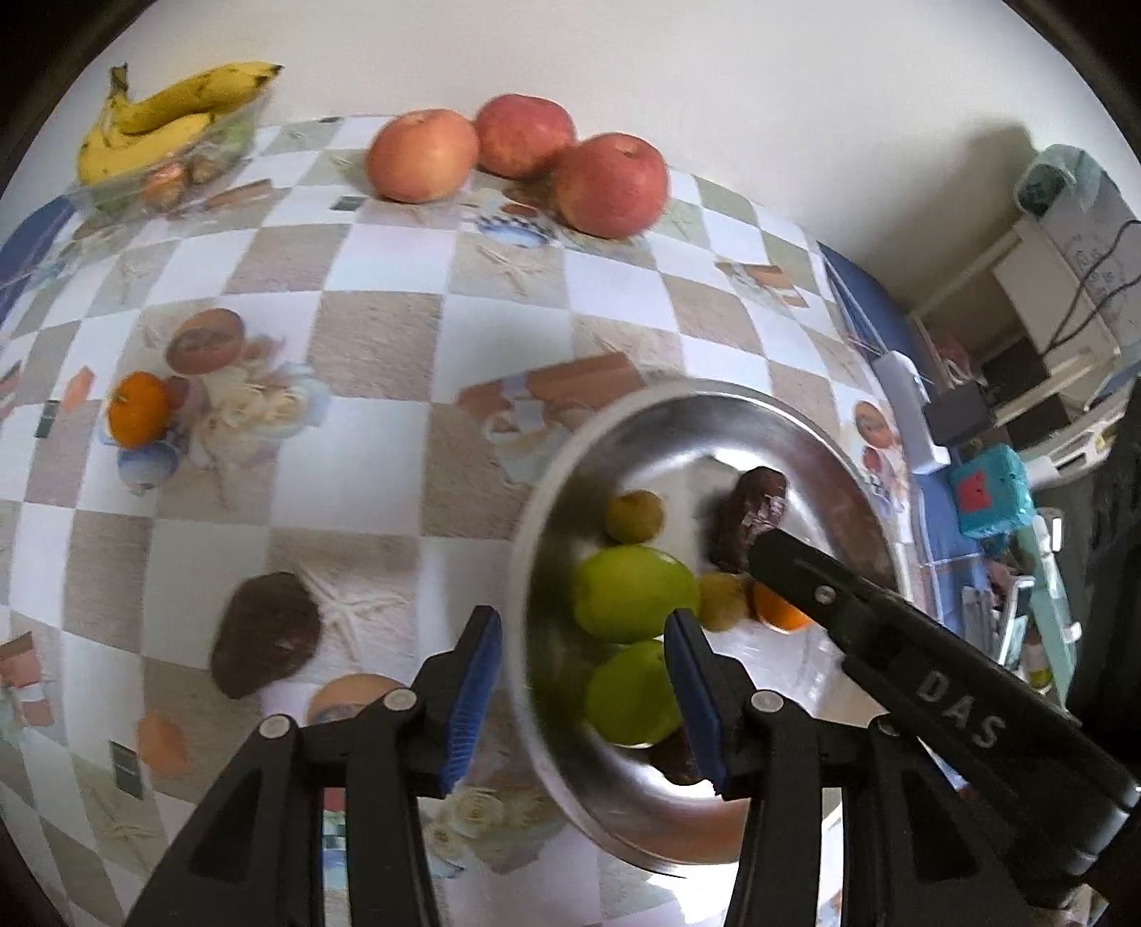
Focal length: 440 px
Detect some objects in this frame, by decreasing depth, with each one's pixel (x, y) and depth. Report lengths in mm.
1. white power strip: [898, 376], 323 mm
2. red apple: [610, 185], 221 mm
3. metal bowl: [688, 443], 218 mm
4. red apple: [427, 155], 190 mm
5. green fruit: [636, 517], 187 mm
6. green fruit: [723, 603], 182 mm
7. green fruit: [623, 595], 155 mm
8. dark brown dried date: [673, 756], 149 mm
9. green fruit: [630, 702], 137 mm

